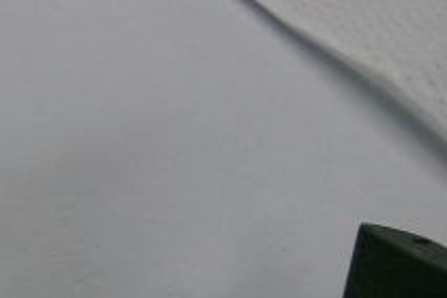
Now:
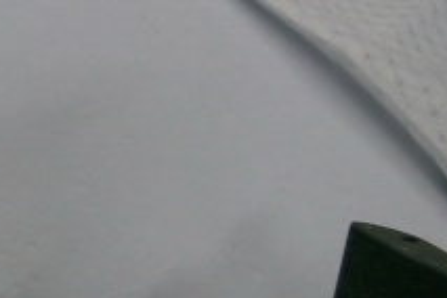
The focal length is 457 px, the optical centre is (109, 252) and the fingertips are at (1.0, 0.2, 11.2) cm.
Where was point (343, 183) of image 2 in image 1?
[385, 196]
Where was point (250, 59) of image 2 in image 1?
[292, 85]
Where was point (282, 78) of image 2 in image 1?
[323, 101]
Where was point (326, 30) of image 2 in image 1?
[367, 57]
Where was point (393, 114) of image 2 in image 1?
[435, 131]
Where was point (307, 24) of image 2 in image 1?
[348, 51]
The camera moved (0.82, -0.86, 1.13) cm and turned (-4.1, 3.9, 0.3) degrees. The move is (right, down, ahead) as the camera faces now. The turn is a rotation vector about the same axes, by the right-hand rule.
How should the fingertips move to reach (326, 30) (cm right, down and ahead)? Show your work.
In image 1: (367, 57)
Lens distortion: small
With the camera's turn undone = (367, 57) rotated by (4.1, -3.9, -0.3) degrees = (334, 24)
Parallax in x = 334 − 326 = 8 px, too small to triangulate
Depth by eye ≈ 17.0 cm
Right of the camera = (x − centre x) × depth / focal length = (326 − 109) × 17.0 / 457 = 8.1 cm
Down from the camera = (y − centre y) × depth / focal length = (30 − 252) × 17.0 / 457 = -8.3 cm
Offset = (right, down, depth) − fingertips = (8.1, -8.3, 17.0) − (1.0, 0.2, 11.2) = (7.1, -8.5, 5.8) cm
Between the fingers? no
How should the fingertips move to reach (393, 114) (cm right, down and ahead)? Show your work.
In image 1: (435, 131)
Lens distortion: small
With the camera's turn undone = (435, 131) rotated by (4.1, -3.9, -0.3) degrees = (396, 100)
Parallax in y = 100 − 114 = -14 px
Pixels from centre = 100 − 252 = -152 px
Depth = (focal length × move down − pixels from centre × move ahead) / parallax = (457 × (-0.86) − (-152) × 1.13) / (-14) = (-393.02 − (-171.76)) / (-14) = -221.26 / (-14) = 15.8 cm
Right of the camera = (x − centre x) × depth / focal length = (393 − 109) × 15.8 / 457 = 9.8 cm
Down from the camera = (y − centre y) × depth / focal length = (114 − 252) × 15.8 / 457 = -4.8 cm
Offset = (right, down, depth) − fingertips = (9.8, -4.8, 15.8) − (1.0, 0.2, 11.2) = (8.8, -5.0, 4.6) cm
Between the fingers? no
